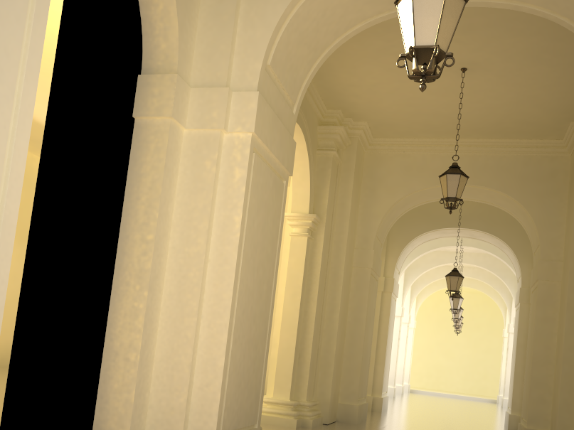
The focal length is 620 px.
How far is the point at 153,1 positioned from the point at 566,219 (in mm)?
10337

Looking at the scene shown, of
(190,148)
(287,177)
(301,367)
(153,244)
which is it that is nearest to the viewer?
(153,244)

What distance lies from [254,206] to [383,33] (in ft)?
16.4

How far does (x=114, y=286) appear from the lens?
599cm

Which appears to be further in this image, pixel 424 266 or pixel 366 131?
pixel 424 266

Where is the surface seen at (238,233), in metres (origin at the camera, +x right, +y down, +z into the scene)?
(-0.48, 0.19, 6.20)

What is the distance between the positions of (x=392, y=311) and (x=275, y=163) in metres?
12.7

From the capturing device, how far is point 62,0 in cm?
1067

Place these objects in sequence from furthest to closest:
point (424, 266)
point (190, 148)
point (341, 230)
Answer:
point (424, 266) → point (341, 230) → point (190, 148)

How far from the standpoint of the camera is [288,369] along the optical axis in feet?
39.8

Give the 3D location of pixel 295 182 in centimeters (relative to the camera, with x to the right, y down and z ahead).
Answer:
(17, -64, 1281)

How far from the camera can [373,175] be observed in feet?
48.8

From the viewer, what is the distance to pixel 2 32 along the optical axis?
3090mm

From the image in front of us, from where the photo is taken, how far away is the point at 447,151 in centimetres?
1448

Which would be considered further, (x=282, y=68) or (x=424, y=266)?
(x=424, y=266)

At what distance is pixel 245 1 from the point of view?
680cm

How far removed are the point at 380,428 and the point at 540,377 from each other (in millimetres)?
3549

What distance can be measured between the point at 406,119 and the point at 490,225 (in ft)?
20.3

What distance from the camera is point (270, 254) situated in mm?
7167

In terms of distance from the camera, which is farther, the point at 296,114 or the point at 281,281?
the point at 281,281

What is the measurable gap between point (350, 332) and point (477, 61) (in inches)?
252

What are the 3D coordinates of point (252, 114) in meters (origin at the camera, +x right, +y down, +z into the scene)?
(-0.35, -0.99, 6.43)

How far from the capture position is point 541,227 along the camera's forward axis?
1357 centimetres
